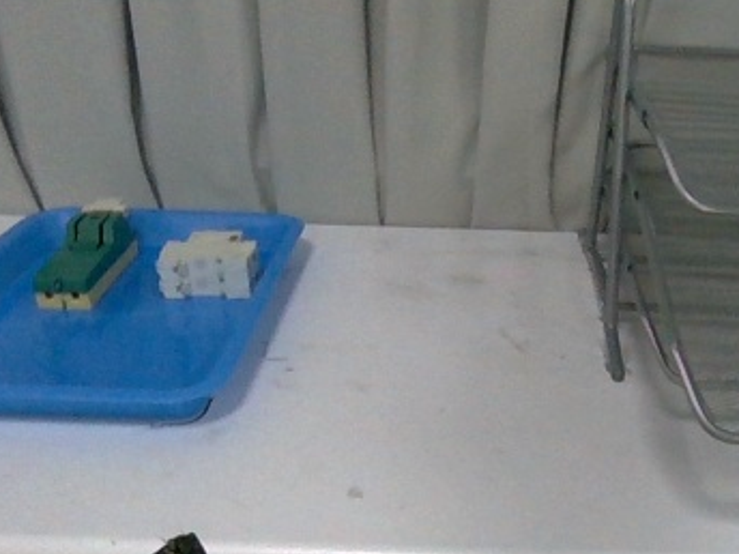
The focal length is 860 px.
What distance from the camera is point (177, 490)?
50.7cm

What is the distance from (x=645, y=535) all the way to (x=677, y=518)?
26 mm

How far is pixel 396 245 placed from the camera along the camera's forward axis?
819 millimetres

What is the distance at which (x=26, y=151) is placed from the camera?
0.870m

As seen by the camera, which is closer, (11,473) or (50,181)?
(11,473)

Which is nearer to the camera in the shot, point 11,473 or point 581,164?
point 11,473

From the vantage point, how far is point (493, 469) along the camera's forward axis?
1.675 ft

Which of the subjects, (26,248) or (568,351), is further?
(26,248)

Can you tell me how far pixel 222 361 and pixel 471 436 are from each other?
0.176 metres

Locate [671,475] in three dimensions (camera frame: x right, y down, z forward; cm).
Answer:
(18.4, 12.1, 49.9)

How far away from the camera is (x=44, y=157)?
87.1cm

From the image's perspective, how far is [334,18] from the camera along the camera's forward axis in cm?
76.2

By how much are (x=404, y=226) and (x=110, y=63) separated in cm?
30.2

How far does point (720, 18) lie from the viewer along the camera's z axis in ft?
2.254

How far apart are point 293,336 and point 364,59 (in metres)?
0.270

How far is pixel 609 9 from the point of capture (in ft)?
2.388

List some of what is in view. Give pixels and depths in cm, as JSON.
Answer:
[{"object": "green-topped block", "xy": [89, 254], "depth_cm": 74.6}, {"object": "blue tray", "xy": [16, 357], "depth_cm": 65.7}, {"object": "white block", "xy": [203, 265], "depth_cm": 72.2}]

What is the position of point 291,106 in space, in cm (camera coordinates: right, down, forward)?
(-6.8, -15.2, 80.7)
